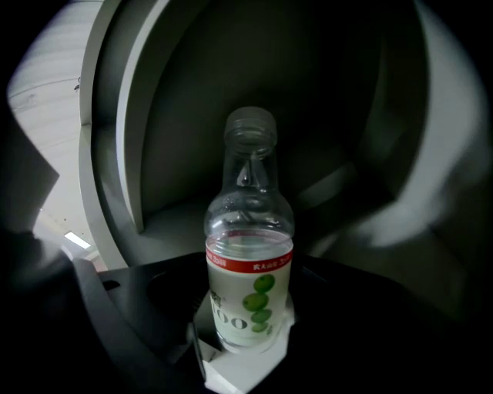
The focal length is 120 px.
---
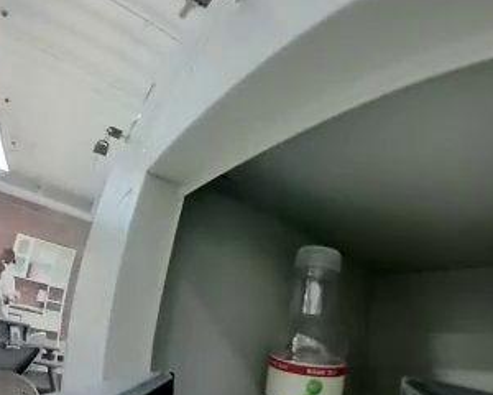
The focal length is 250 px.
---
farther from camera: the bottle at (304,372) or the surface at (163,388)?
the bottle at (304,372)
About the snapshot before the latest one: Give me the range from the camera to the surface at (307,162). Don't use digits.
thirty centimetres
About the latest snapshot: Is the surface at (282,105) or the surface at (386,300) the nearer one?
the surface at (282,105)
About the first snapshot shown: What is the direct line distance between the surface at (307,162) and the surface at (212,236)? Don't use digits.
thirty-two centimetres
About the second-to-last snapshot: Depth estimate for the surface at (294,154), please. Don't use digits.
thirty centimetres
